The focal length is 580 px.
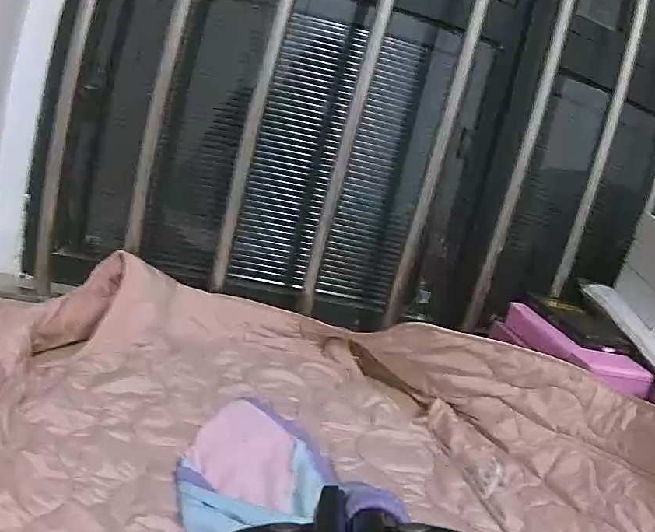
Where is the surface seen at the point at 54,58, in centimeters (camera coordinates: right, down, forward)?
(-41.5, -33.2, 79.0)

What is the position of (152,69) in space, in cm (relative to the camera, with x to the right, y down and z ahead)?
(-26.0, -30.0, 81.2)

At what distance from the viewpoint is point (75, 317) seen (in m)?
0.658

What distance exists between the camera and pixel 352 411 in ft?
2.180

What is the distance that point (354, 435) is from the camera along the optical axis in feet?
2.014

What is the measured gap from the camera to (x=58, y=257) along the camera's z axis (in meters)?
0.823

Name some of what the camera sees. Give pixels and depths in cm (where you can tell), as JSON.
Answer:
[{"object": "barred window", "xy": [350, 138]}, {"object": "pink quilted jacket", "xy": [115, 419], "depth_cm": 52.9}]

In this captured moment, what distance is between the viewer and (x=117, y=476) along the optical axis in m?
0.446

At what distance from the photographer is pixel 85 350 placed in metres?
0.651

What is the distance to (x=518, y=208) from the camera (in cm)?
89.6

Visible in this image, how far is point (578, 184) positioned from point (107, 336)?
751 millimetres

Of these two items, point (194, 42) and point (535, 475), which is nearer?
point (535, 475)

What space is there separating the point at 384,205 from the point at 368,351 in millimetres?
241

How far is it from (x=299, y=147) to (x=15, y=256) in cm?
49.0

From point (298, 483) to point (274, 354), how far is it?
0.916 ft

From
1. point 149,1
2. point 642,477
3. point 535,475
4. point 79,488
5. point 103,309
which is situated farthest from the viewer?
point 149,1

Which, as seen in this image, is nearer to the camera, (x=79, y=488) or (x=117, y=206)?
(x=79, y=488)

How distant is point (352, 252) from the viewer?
0.901 meters
